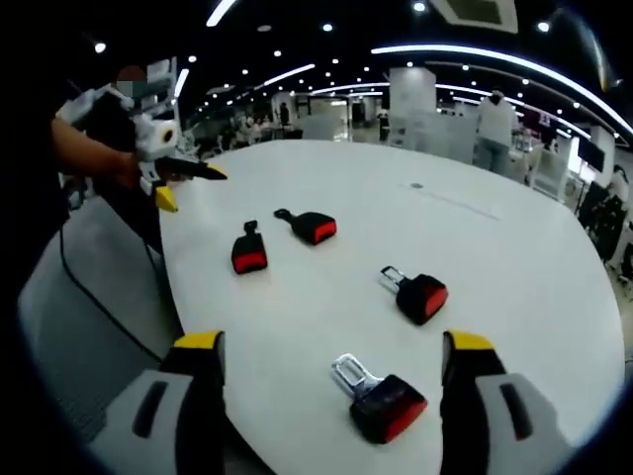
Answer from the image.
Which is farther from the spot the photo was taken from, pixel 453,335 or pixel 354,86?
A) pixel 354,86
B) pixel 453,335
A
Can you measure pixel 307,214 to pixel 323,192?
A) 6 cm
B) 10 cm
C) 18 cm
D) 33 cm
C
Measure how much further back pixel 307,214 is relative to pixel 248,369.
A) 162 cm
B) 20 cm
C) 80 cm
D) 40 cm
B
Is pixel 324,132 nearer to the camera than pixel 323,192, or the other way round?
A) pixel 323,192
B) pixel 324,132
A
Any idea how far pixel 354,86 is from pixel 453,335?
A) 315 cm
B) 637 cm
B
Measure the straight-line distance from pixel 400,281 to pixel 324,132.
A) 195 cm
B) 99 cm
A
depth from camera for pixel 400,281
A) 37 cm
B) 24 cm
B
